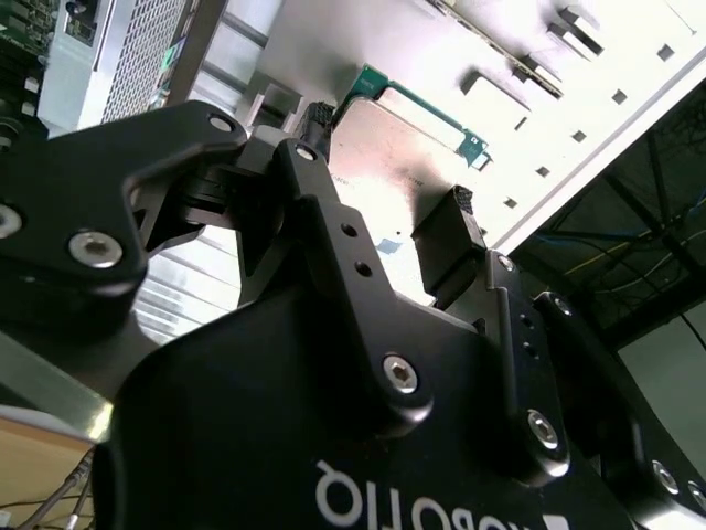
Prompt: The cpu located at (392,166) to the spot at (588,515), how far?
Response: roughly 10.6 centimetres

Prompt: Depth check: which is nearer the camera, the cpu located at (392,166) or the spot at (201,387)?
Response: the spot at (201,387)

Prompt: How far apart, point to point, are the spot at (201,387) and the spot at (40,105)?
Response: roughly 18.3 centimetres

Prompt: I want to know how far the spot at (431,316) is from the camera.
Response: roughly 9.7 centimetres

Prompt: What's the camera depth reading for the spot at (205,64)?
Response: roughly 33.0 centimetres

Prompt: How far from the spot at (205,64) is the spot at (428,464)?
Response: roughly 34.1 centimetres

